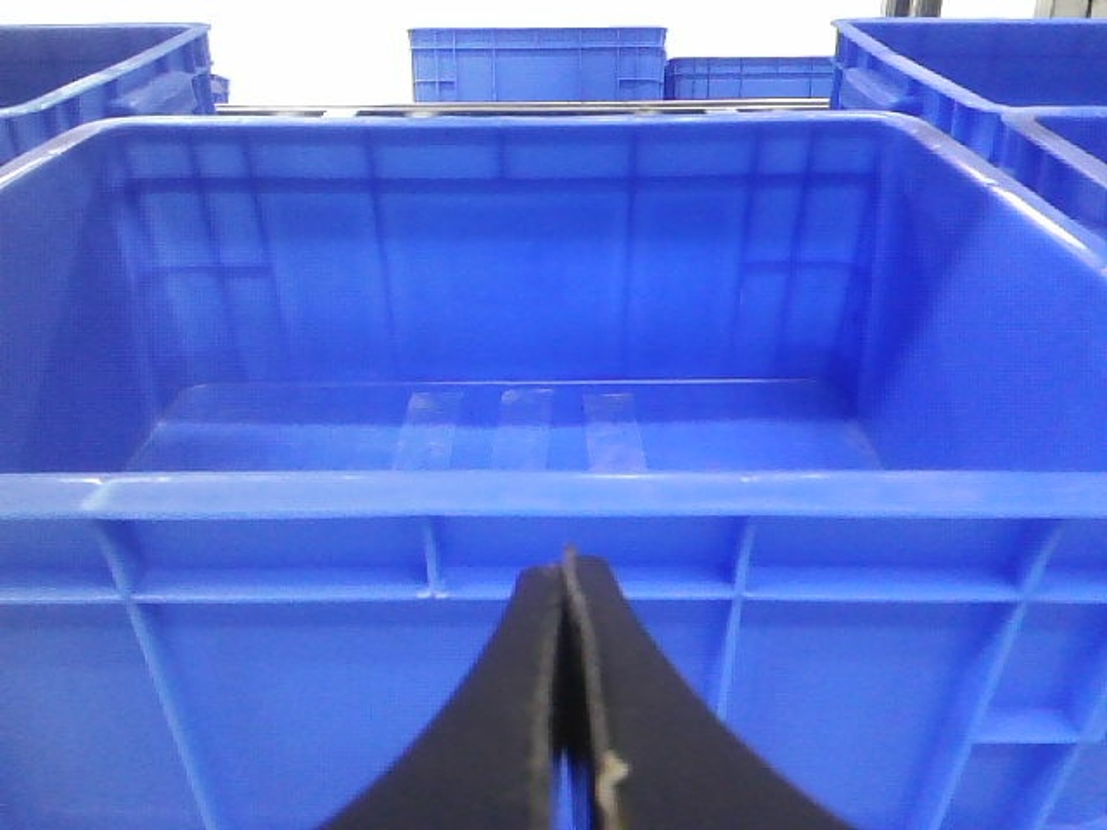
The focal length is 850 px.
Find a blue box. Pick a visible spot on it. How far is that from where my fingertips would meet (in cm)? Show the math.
Where the fingertips would meet: at (570, 628), depth ≈ 11.7 cm
Blue box: at (459, 64), depth ≈ 139.4 cm
Ahead = object depth - fingertip depth = 139.4 - 11.7 = 127.7 cm
Right of the fingertips ≈ -14.8 cm
Down from the fingertips ≈ -57.0 cm
Total distance = sqrt(ahead^2 + right^2 + down^2) = sqrt(127.7^2 + (-14.8)^2 + (-57.0)^2) = 140.6 cm
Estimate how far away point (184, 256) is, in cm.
47.6
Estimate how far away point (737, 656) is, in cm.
20.3
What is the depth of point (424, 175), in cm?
45.2
